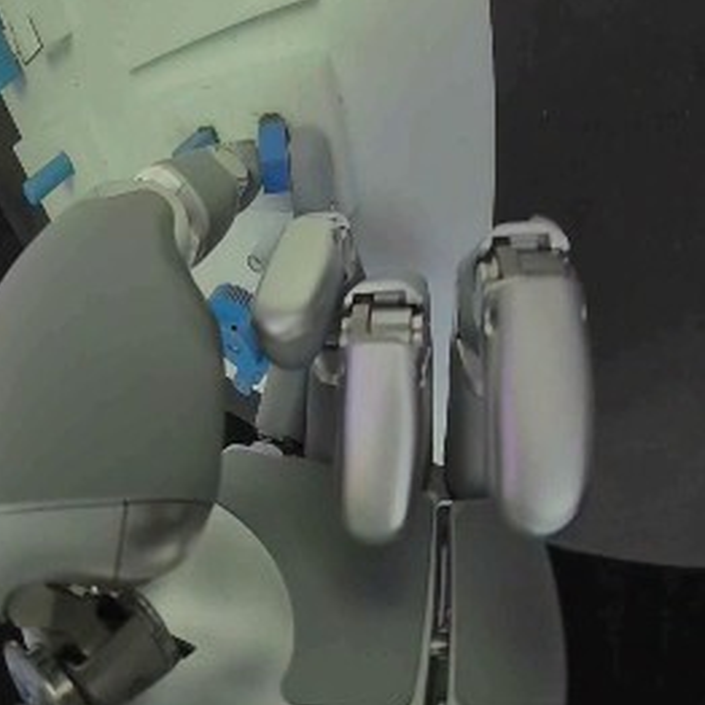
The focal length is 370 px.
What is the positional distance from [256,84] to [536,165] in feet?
0.334

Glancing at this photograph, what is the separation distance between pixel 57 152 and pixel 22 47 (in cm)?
8.0

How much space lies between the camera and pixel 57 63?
141 mm

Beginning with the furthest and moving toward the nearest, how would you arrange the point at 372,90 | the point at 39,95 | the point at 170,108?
the point at 39,95, the point at 170,108, the point at 372,90

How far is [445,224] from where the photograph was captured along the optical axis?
0.137 meters

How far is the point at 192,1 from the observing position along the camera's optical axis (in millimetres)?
95

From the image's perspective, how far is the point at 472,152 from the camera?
114 millimetres

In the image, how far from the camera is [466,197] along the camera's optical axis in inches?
4.97

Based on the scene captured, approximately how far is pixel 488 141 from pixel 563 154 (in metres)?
0.026

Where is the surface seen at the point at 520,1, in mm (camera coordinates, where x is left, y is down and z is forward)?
(-53, -72, 79)

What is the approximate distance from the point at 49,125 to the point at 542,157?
11.79 inches

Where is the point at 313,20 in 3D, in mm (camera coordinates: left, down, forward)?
(8, -86, 98)

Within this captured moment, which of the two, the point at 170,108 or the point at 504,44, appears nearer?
the point at 504,44

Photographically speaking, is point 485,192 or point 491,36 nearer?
point 491,36

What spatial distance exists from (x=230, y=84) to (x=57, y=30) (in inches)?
4.72

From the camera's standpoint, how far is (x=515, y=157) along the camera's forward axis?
11.1 centimetres

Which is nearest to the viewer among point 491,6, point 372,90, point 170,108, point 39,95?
point 491,6

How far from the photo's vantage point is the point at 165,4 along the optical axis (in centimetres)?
9.8

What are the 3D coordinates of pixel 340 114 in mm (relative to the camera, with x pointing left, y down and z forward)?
(2, -66, 118)

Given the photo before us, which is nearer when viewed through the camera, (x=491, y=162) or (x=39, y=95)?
(x=491, y=162)

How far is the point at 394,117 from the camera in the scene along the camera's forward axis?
11.4 cm

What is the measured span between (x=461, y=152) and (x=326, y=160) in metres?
0.048

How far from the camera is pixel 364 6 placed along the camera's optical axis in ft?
0.300
